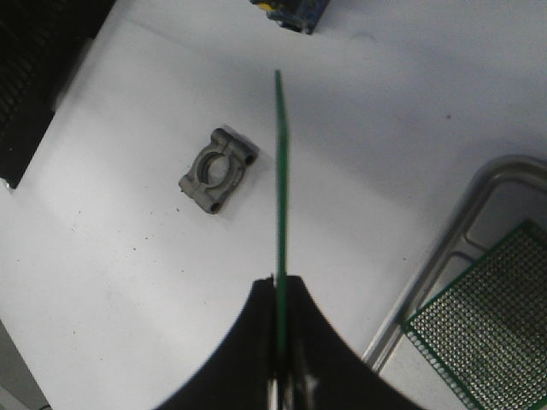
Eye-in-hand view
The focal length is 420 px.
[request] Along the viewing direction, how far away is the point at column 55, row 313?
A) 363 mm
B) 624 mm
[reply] A
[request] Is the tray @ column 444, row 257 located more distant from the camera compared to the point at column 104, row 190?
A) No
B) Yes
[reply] A
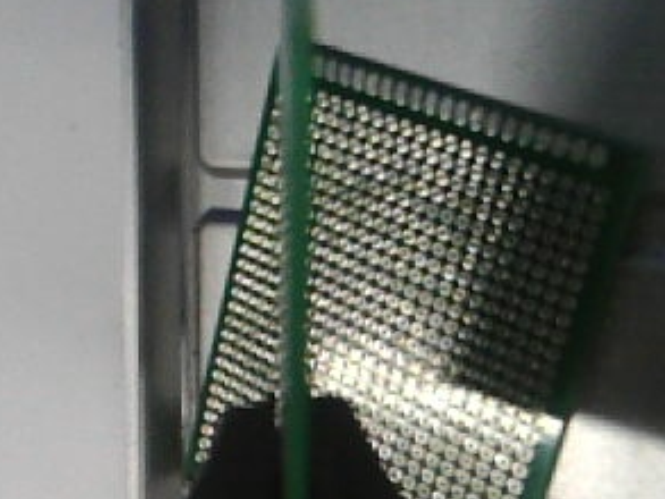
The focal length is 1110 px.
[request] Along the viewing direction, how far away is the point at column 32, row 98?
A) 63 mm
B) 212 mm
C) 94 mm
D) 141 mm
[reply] B
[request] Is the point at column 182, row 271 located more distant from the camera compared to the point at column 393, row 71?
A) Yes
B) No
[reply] A
